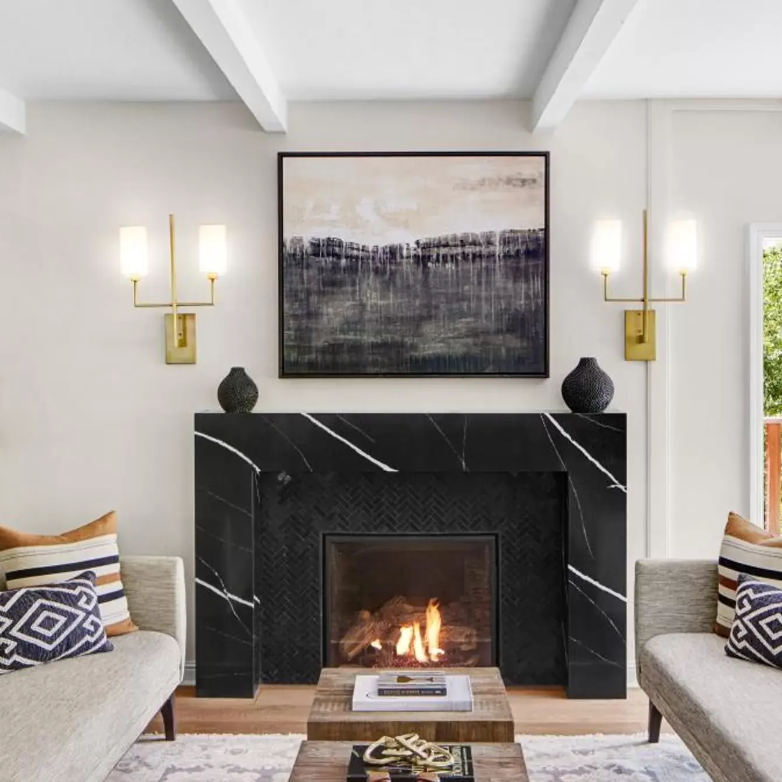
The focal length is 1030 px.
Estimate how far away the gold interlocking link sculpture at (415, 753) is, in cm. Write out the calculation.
Endpoints: (367, 746), (456, 759)
True size ≈ 22.6 cm
Size in the image = √((456 − 367)² + (759 − 746)²) = 90 px
Distance = focal length × true size / size in the image = 1030 × 22.6 / 90 = 258.6 cm
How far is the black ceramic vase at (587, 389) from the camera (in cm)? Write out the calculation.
Endpoints: (587, 357), (587, 414)
True size ≈ 23.0 cm
Size in the image = 414 − 357 = 57 px
Distance = focal length × true size / size in the image = 1030 × 23.0 / 57 = 415.6 cm
